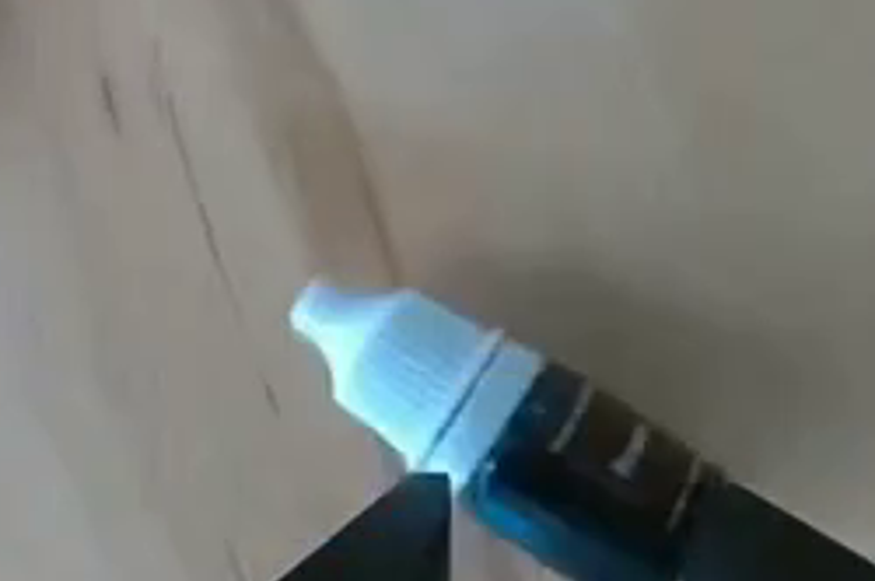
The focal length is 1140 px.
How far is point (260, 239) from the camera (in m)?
0.127
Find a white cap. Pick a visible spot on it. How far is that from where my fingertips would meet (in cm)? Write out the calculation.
Where the fingertips would meet: pixel (589, 537), depth ≈ 11.0 cm
White cap: pixel (411, 351), depth ≈ 10.8 cm
Ahead = object depth - fingertip depth = 10.8 - 11.0 = -0.2 cm
Right of the fingertips ≈ -1.7 cm
Down from the fingertips ≈ -1.8 cm
Total distance = √(ahead² + right² + down²) = √((-0.2)² + (-1.7)² + (-1.8)²) = 2.5 cm
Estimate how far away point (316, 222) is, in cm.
12.6
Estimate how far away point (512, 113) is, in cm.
12.2
